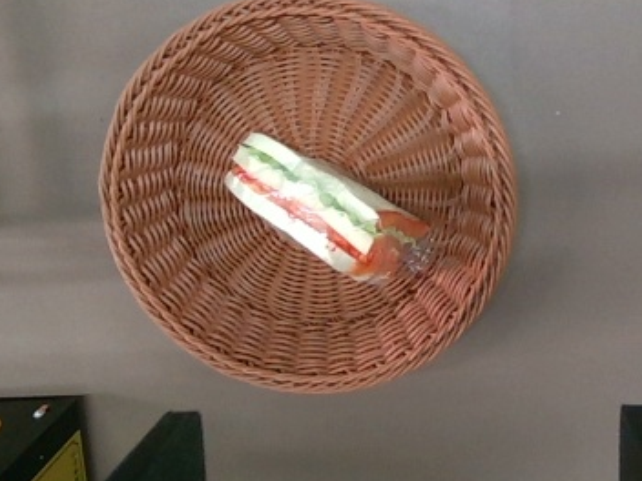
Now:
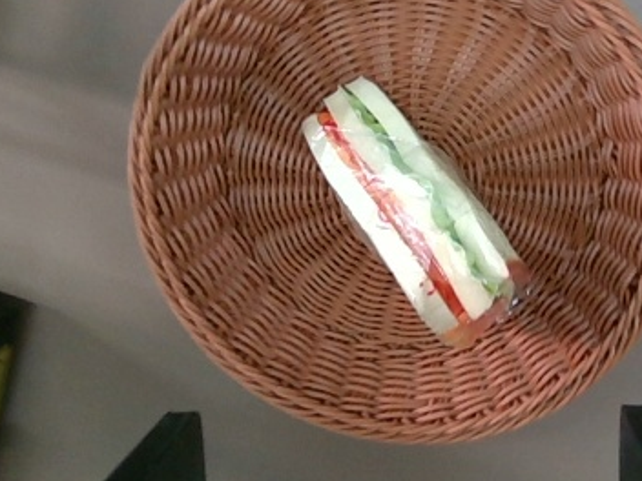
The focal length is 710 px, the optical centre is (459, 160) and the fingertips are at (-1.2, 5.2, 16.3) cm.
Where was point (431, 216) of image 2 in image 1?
[319, 201]
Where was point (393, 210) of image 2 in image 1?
[296, 209]
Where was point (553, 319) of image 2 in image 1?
[458, 252]
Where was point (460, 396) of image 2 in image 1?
[412, 332]
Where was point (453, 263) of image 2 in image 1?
[341, 224]
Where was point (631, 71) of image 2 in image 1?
[425, 56]
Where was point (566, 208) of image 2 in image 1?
[434, 169]
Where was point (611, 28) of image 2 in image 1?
[398, 32]
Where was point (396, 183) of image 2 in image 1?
[293, 190]
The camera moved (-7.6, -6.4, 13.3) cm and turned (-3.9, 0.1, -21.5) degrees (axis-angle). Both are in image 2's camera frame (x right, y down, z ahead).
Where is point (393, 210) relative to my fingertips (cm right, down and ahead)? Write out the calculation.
In image 1: (296, 209)
Lens distortion: small
Corrected for the turn = (296, 209) rotated by (3.9, -0.1, 21.5) degrees = (297, 98)
Shift in y = 98 − 210 = -112 px
Pixels from centre = 98 − 160 = -62 px
Depth = (focal length × move down − pixels from centre × move ahead) ÷ shift = (710 × (-6.4) − (-62) × 13.3) ÷ (-112) = (-4544 − (-824.6)) ÷ (-112) = -3719.4 ÷ (-112) = 33.2 cm
Right of the camera = (x − centre x) × depth ÷ focal length = (393 − 459) × 33.2 ÷ 710 = -3.1 cm
Down from the camera = (y − centre y) × depth ÷ focal length = (210 − 160) × 33.2 ÷ 710 = 2.3 cm
Offset = (right, down, depth) − fingertips = (-3.1, 2.3, 33.2) − (-1.2, 5.2, 16.3) = (-1.9, -2.9, 16.9) cm
Would closing now pinch that exact spot? no
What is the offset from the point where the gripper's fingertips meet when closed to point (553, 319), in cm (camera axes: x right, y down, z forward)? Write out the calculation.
In image 1: (458, 252)
Lens distortion: small
Corrected for the turn = (458, 252) rotated by (3.9, -0.1, 21.5) degrees = (432, 197)
Shift in y = 197 − 319 = -122 px
Pixels from centre = 197 − 160 = 37 px
Depth = (focal length × move down − pixels from centre × move ahead) ÷ shift = (710 × (-6.4) − 37 × 13.3) ÷ (-122) = (-4544 − 492.1) ÷ (-122) = -5036.1 ÷ (-122) = 41.3 cm
Right of the camera = (x − centre x) × depth ÷ focal length = (553 − 459) × 41.3 ÷ 710 = 5.5 cm
Down from the camera = (y − centre y) × depth ÷ focal length = (319 − 160) × 41.3 ÷ 710 = 9.2 cm
Offset = (right, down, depth) − fingertips = (5.5, 9.2, 41.3) − (-1.2, 5.2, 16.3) = (6.7, 4.0, 25.0) cm
Would closing now pinch that exact spot? no
